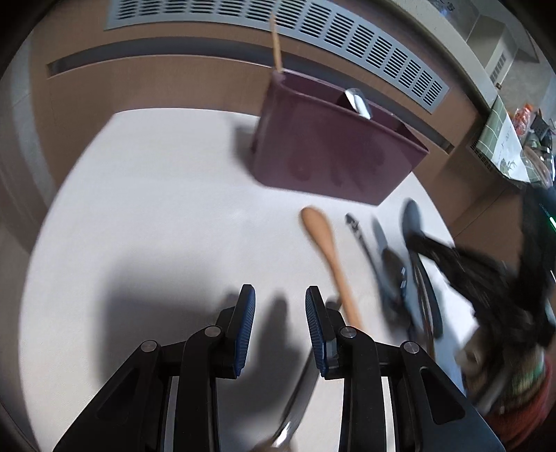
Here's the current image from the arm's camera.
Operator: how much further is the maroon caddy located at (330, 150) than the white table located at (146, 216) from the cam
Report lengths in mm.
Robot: 28 mm.
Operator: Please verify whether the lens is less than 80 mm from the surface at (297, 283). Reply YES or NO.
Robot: NO.
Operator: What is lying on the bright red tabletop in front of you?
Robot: The tabletop is white; utensils lie on it.
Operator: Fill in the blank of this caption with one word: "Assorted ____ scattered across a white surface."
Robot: Utensils
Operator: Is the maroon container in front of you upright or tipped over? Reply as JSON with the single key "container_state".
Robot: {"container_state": "upright"}
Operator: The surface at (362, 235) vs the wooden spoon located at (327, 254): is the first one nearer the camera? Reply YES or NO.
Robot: NO.
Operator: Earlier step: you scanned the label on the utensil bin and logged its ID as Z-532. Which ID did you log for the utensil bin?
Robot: The ID I logged for the utensil bin was Z-532.
